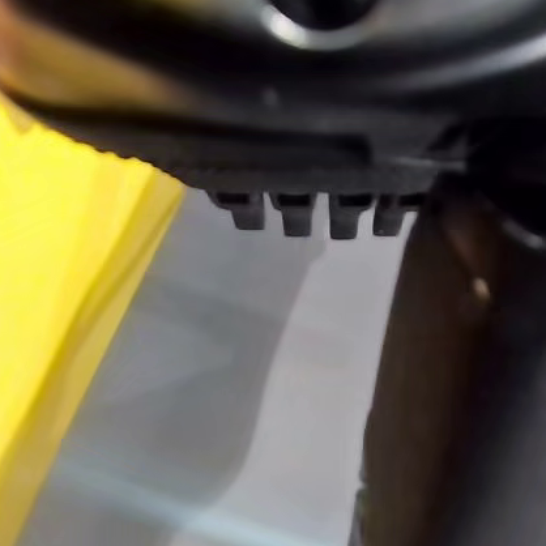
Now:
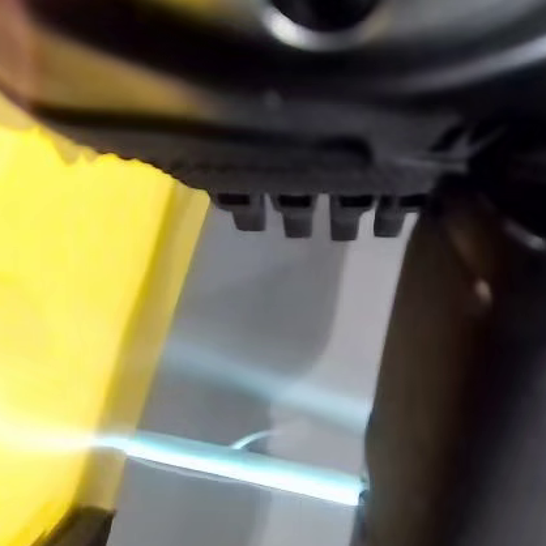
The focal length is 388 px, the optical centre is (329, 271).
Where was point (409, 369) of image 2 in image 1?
on the gripper
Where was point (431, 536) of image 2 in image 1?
on the gripper
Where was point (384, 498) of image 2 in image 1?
on the gripper
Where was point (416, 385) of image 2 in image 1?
on the gripper
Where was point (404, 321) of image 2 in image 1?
on the gripper
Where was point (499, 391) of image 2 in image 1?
on the gripper
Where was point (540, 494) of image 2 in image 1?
on the gripper
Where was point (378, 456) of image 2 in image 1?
on the gripper
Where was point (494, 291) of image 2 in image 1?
on the gripper
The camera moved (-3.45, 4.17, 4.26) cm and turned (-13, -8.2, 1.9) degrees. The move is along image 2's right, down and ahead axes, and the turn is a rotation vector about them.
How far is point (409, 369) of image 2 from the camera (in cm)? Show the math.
Same point in image 1: it moves with the camera, so can't triangulate
Depth: about 6.5 cm
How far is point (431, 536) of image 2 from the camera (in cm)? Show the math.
Same point in image 1: it moves with the camera, so can't triangulate
Depth: about 5.7 cm
